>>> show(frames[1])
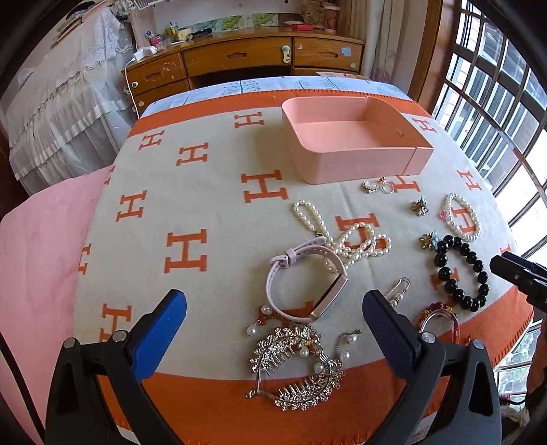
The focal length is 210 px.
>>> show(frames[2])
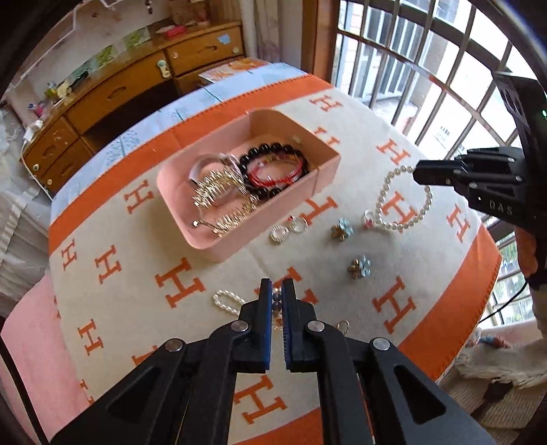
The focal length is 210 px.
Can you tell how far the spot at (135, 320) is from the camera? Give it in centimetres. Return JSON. {"answer_cm": 19.0}
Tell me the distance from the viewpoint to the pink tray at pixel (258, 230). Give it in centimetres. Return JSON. {"answer_cm": 21.2}
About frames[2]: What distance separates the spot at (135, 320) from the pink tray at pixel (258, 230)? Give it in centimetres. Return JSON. {"answer_cm": 18.0}
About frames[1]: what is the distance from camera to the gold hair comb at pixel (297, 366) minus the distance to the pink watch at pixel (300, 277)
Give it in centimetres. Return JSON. {"answer_cm": -3.7}
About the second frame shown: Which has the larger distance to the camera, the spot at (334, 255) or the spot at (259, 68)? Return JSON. {"answer": "spot at (259, 68)"}
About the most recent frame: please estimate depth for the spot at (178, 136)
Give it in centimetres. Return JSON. {"answer_cm": 30.0}
